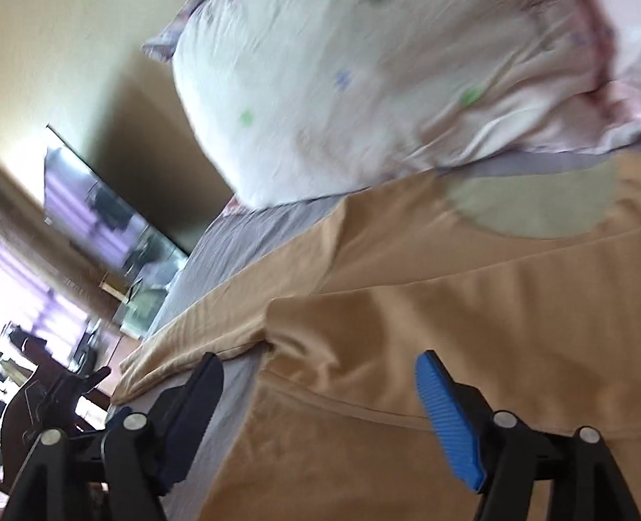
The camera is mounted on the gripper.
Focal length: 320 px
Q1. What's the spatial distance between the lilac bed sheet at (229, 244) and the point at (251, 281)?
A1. 0.139 metres

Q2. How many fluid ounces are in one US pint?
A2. One US pint is 16 US fluid ounces.

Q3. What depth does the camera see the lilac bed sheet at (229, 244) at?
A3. 0.489 metres

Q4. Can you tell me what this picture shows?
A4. A tan garment is spread out on a bed with a grayish sheet and a pale pillow, with black gripper jaws in the foreground and a screen and a bright window in the background.

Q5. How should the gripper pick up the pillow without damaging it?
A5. Pinch a corner gently and lift slowly.

